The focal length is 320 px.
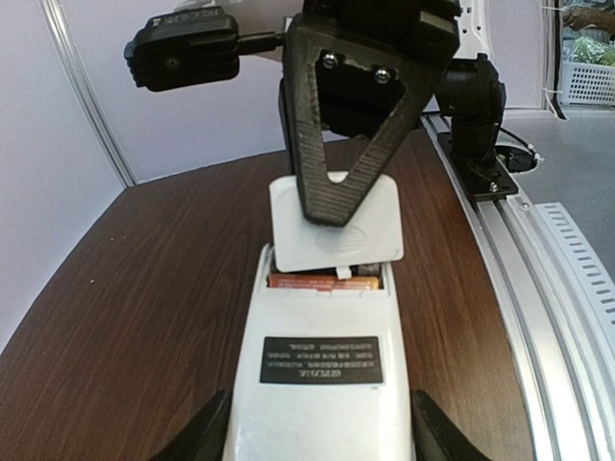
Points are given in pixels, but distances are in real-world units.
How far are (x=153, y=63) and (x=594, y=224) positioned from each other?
1.399 feet

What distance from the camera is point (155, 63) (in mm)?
122

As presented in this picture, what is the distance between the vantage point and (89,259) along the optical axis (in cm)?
48.4

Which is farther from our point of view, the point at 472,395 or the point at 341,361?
the point at 472,395

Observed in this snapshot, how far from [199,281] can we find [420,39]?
341 millimetres

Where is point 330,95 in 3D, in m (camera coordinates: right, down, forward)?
(0.006, -0.063, 0.131)

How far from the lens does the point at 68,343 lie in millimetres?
332

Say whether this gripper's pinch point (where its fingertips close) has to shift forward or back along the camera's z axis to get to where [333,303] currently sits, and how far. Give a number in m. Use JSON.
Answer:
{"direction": "forward", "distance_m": 0.021}

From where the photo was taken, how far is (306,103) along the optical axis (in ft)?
0.36

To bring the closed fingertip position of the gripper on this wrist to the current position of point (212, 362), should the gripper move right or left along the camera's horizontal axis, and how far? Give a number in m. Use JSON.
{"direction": "left", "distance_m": 0.096}

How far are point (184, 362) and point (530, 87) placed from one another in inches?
29.22

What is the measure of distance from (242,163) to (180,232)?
0.685 ft

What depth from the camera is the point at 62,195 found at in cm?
55.9

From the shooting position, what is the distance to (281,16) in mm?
131

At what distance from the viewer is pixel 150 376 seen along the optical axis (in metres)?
0.27

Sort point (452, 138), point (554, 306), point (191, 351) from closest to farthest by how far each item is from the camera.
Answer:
point (554, 306) → point (191, 351) → point (452, 138)

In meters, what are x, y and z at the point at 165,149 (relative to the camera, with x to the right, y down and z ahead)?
(-0.363, -0.220, 0.708)

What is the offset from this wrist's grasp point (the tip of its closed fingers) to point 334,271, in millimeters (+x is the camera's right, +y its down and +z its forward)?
(6, -41, 34)

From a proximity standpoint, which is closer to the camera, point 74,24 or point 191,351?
point 191,351

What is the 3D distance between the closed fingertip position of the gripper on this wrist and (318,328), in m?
0.03

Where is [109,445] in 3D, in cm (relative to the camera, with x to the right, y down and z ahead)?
(-19.1, 18.9, 21.6)

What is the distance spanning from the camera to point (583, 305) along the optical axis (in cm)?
21.4

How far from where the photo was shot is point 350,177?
0.364ft

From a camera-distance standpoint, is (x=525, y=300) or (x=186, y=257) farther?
(x=186, y=257)

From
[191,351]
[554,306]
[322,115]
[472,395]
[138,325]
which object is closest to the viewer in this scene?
[322,115]

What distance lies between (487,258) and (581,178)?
22.9cm

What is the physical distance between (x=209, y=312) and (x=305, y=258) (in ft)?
0.79
